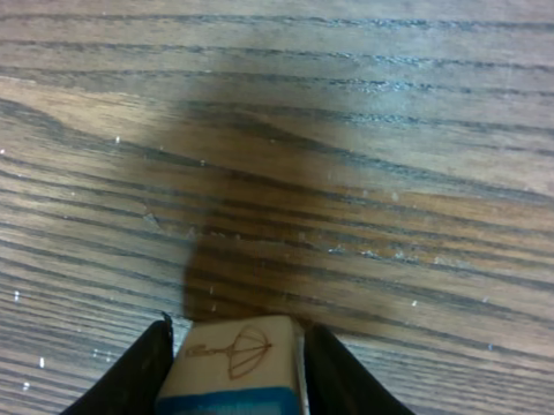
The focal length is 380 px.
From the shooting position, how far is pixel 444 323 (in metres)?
0.105

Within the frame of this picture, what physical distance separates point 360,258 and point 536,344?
0.172 ft

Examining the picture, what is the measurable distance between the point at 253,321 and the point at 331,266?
0.026m

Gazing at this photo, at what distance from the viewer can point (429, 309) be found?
104mm

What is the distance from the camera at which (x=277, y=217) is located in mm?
101

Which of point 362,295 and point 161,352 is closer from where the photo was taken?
point 161,352

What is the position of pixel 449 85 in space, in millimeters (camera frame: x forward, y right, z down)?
(94, 42, -30)

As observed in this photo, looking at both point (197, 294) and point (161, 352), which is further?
point (197, 294)

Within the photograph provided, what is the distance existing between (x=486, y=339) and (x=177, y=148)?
0.098 m

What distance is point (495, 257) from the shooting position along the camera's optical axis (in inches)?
3.98

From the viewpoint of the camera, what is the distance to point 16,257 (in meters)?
0.106

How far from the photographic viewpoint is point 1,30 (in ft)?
0.309

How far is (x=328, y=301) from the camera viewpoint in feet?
0.344

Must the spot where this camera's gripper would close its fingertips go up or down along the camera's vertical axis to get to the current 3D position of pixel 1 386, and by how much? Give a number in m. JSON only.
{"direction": "down", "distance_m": 0.024}

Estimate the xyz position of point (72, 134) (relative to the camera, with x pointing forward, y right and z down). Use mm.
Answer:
(99, -56, -20)

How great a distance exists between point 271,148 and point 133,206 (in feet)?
0.137

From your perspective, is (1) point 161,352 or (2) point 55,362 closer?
(1) point 161,352

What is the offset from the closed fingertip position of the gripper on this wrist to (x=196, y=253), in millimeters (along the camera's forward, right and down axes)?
(9, -15, -22)

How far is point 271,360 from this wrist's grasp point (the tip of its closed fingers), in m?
0.014

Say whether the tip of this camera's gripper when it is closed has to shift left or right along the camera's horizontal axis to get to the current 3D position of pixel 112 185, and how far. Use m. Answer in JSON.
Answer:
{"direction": "left", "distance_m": 0.038}

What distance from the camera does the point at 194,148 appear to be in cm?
9.8

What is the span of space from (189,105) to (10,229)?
6.5cm

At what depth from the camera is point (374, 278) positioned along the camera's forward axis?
10.3 cm

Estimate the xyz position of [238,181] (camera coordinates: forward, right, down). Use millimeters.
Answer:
(100, -10, -7)

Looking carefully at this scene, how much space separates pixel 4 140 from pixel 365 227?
0.103 meters
